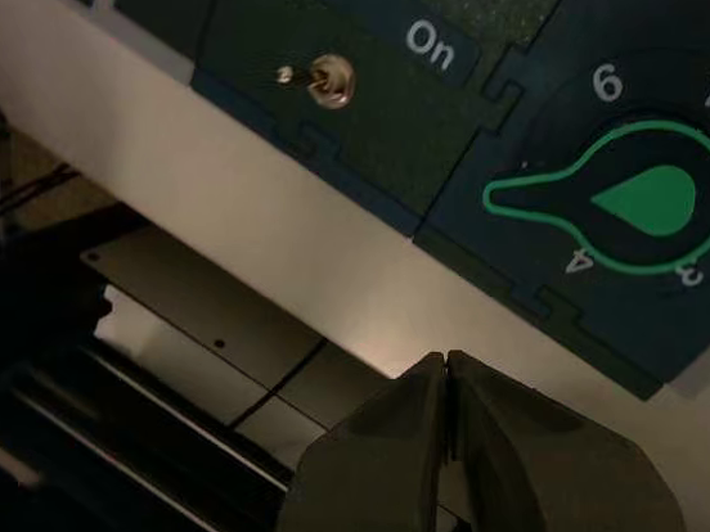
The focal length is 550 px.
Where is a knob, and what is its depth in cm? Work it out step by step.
Pixel: (660, 198)
Edge pixels: (589, 145), (646, 276)
Size in the image = sqrt((646 - 589)^2 + (276 - 145)^2) = 143 px
Real size ≈ 4.0 cm
Depth = focal length * real size / size in the image = 550 * 4.0 / 143 = 15.4 cm
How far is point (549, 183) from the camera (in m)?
0.15
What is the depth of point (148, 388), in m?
0.39
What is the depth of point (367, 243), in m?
0.30
